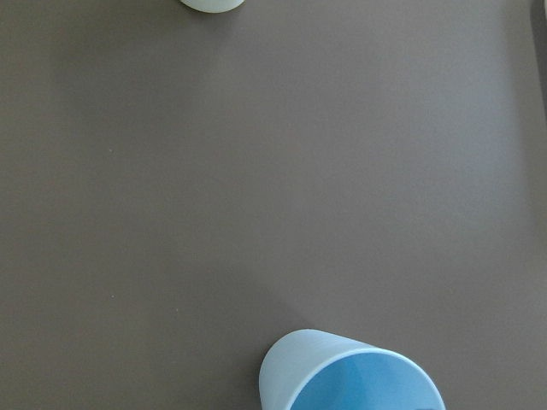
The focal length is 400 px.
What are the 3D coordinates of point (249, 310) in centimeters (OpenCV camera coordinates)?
(-1.4, 6.1, 23.5)

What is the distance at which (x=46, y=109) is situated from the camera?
0.218m

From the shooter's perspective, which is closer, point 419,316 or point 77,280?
point 77,280

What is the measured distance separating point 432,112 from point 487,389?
0.634 feet

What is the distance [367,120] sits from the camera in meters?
0.264

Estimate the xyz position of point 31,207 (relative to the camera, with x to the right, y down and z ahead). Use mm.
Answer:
(-130, 0, 212)

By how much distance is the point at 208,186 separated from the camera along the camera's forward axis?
0.235m

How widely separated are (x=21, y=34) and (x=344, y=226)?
216 mm

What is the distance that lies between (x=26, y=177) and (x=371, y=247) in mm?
205

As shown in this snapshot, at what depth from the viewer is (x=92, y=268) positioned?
217 millimetres

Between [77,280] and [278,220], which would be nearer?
[77,280]

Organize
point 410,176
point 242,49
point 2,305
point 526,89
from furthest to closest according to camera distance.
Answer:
point 526,89, point 410,176, point 242,49, point 2,305

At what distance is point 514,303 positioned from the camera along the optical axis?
0.916 ft

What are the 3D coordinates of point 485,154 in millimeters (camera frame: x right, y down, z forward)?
(151, -38, 284)

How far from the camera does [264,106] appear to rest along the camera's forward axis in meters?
0.248

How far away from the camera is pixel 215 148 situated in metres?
0.238

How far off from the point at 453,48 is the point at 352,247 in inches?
6.44

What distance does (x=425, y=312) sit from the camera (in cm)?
26.2

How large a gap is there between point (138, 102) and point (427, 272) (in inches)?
8.33

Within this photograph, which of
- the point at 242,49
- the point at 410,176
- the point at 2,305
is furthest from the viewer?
the point at 410,176

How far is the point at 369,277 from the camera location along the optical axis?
0.255 m

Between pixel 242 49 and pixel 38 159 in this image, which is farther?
pixel 242 49

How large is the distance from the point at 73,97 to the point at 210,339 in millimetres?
157
